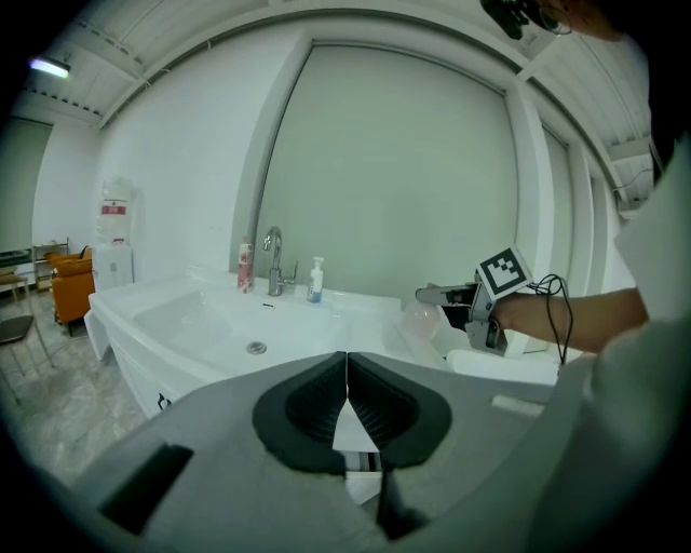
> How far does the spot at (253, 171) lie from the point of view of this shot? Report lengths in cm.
65.6
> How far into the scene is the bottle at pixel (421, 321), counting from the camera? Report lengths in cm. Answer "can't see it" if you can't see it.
29.9
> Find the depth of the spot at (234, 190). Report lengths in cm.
59.7
